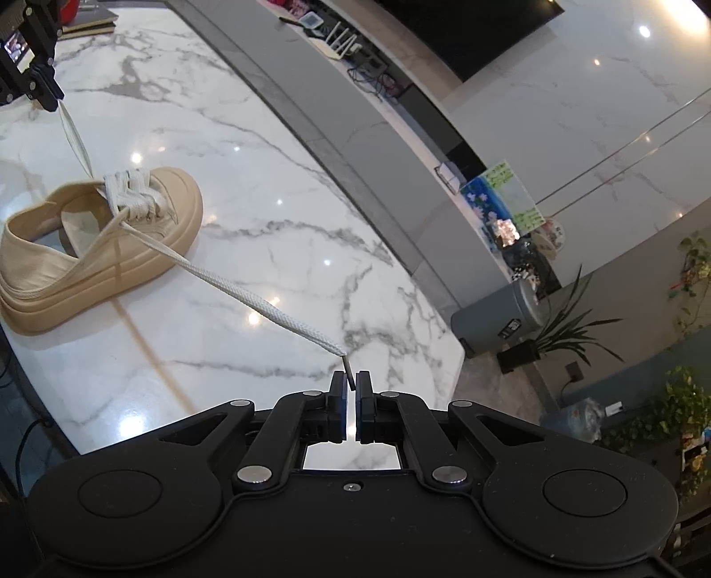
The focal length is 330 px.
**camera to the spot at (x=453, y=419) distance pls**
3.6 inches

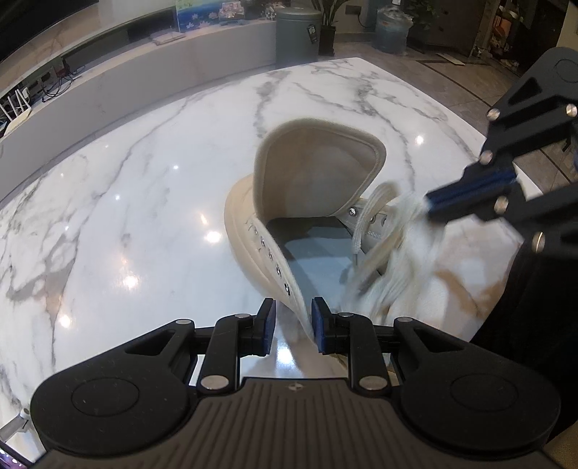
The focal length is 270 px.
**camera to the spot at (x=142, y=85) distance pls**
41.7 inches

